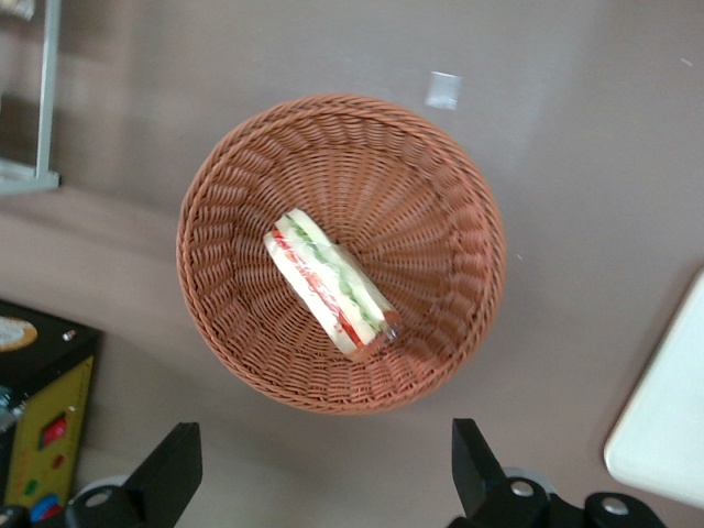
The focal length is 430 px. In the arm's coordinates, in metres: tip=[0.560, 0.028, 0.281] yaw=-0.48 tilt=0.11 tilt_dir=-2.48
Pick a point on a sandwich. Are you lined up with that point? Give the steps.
Sandwich: pixel (328, 286)
Spot straight below the gripper: (349, 271)
Gap right in the image ≈ -0.017 m
Gap up in the image ≈ -0.010 m
Image right, in the arm's axes = (cos(yaw), sin(yaw)) = (cos(-0.48), sin(-0.48)) = (0.887, -0.462)
Image up, in the arm's axes = (-sin(yaw), cos(yaw)) = (0.462, 0.887)
Move = gap right × image right + gap up × image up = -0.017 × (0.887, -0.462) + (-0.010) × (0.462, 0.887) = (-0.020, -0.001) m
New position = tip + move = (0.560, 0.028) + (-0.020, -0.001) = (0.540, 0.027) m
Length of the move = √((-0.020)² + (-0.001)²) = 0.02002 m
Lined up (within 0.02 m)? 0.02002 ≥ 0.02, so no
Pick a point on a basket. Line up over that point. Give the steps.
Basket: pixel (440, 210)
Spot straight below the gripper: (349, 271)
Gap right in the image ≈ 0.083 m
Gap up in the image ≈ 0.039 m
Image right, in the arm's axes = (cos(yaw), sin(yaw)) = (cos(-0.48), sin(-0.48)) = (0.887, -0.462)
Image up, in the arm's axes = (-sin(yaw), cos(yaw)) = (0.462, 0.887)
Move = gap right × image right + gap up × image up = 0.083 × (0.887, -0.462) + 0.039 × (0.462, 0.887) = (0.092, -0.004) m
New position = tip + move = (0.560, 0.028) + (0.092, -0.004) = (0.652, 0.024) m
Length of the move = √(0.092² + (-0.004)²) = 0.092 m
Lined up before moving (within 0.02 m)? 0.092 ≥ 0.02, so no
